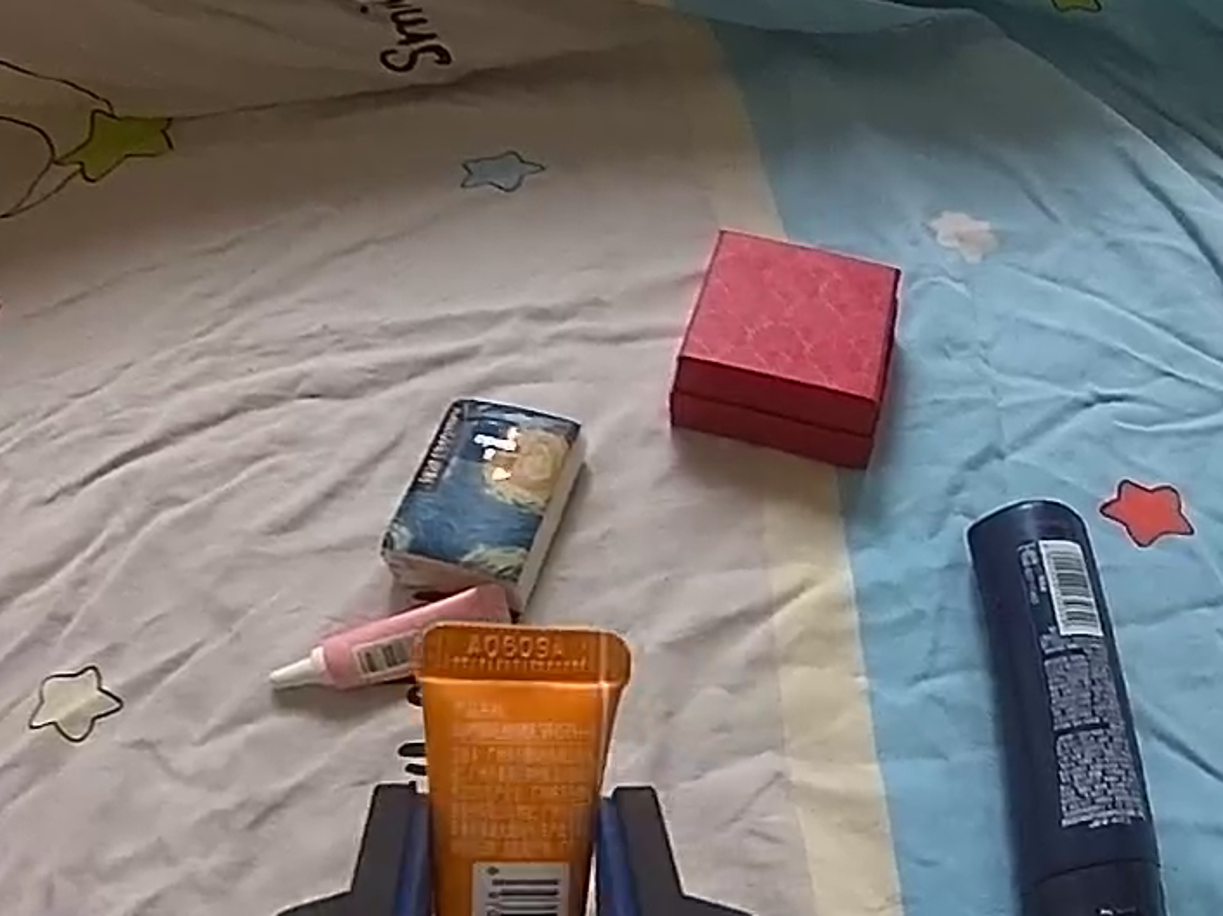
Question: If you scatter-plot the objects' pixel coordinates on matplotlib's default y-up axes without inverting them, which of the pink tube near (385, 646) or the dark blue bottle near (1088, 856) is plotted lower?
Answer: the pink tube

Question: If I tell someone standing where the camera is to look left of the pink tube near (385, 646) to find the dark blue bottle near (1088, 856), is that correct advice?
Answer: no

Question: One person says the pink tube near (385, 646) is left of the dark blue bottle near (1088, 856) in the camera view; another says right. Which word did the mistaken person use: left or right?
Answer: right

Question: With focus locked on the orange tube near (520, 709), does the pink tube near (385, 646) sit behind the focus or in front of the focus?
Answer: behind the focus

